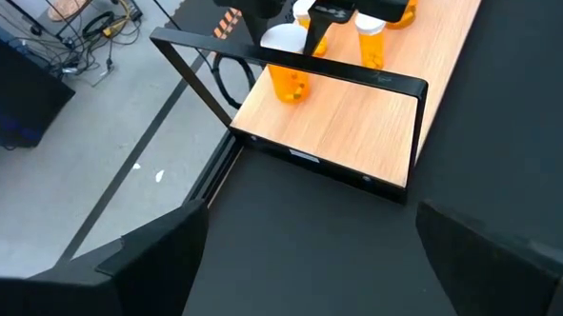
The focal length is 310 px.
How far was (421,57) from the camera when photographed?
0.312m

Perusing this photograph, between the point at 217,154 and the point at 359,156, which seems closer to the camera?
the point at 359,156

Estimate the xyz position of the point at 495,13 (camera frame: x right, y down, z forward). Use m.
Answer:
(0.250, -0.168, 0.359)

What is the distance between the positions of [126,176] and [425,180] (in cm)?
160.8

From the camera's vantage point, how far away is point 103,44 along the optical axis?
2.214 metres

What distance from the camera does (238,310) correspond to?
0.301 metres

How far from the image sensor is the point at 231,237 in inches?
13.26

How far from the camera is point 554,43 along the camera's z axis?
1.056ft

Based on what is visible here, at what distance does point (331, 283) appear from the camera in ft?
0.941

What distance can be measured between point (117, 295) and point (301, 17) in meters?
0.303

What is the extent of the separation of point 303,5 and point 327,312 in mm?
294

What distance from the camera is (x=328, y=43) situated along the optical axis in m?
0.358

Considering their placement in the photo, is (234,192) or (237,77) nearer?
(234,192)

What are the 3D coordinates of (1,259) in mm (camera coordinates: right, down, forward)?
(-1489, 540, 1624)

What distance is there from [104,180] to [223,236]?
61.59 inches

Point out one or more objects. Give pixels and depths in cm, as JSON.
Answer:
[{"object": "black frame bar", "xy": [293, 60], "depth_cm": 18.0}]

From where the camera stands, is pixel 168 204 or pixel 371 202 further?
pixel 168 204

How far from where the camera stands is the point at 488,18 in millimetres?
359
